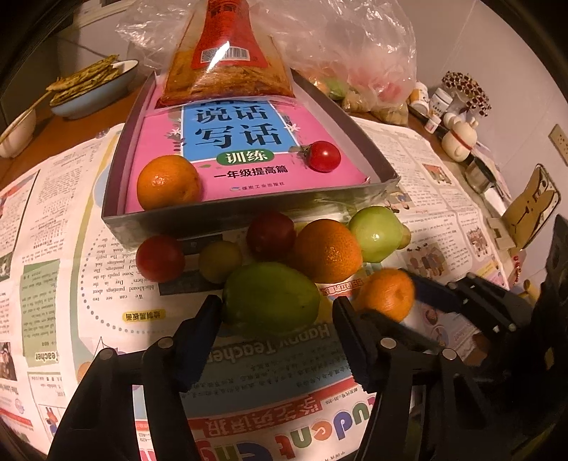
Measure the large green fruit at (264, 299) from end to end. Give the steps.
True span ≈ 4.9 cm
Opposite edges: (223, 299), (319, 299)
Span in the image = 319 - 223 = 96 px
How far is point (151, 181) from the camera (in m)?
0.11
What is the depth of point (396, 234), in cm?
14.4
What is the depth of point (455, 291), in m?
0.12
